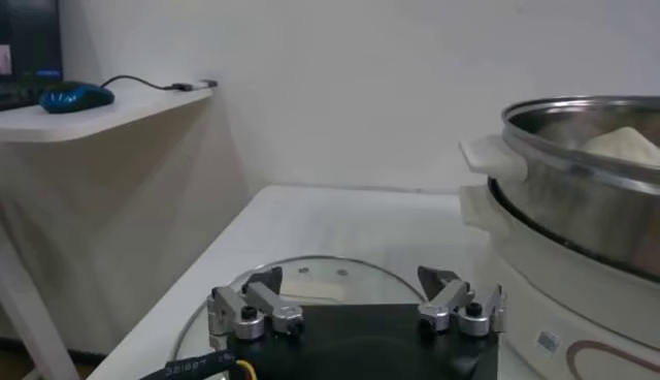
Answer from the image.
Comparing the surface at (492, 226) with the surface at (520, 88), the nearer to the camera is the surface at (492, 226).
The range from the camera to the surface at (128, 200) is 842 millimetres.
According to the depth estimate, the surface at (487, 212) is 329 millimetres from the camera.
